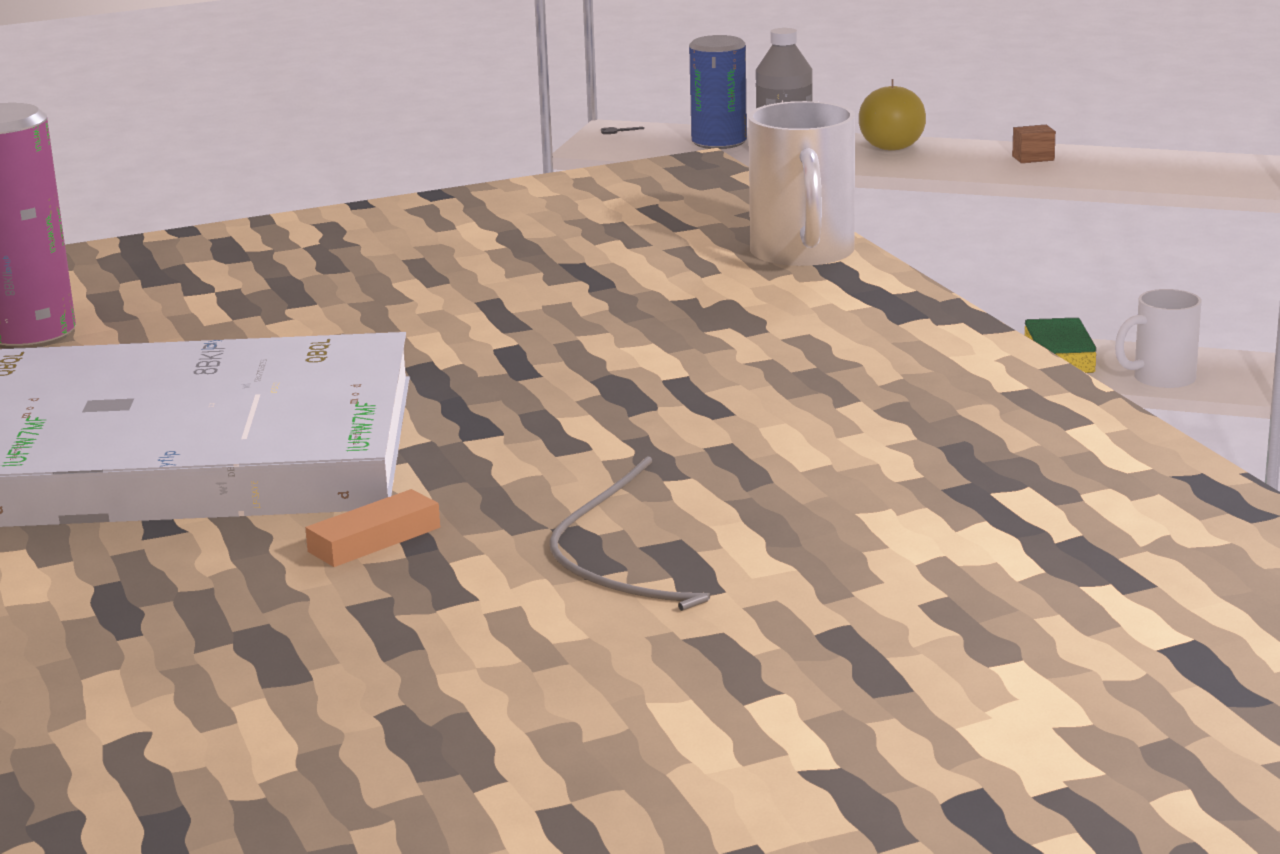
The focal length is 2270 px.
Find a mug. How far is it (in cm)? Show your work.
Pixel: (802, 182)
Endpoints: (749, 183), (854, 183)
Apparent size = 854 - 749 = 105 px
Physical size ~ 6.4 cm
Depth = focal length * physical size / apparent size = 2270 * 6.4 / 105 = 138.4 cm
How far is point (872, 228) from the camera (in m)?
3.929
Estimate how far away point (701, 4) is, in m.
5.556
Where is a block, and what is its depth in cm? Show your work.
Pixel: (372, 527)
Endpoints: (308, 551), (438, 504)
Apparent size = sqrt((438 - 308)**2 + (551 - 504)**2) = 138 px
Physical size ~ 6.5 cm
Depth = focal length * physical size / apparent size = 2270 * 6.5 / 138 = 106.9 cm
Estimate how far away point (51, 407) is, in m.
1.158
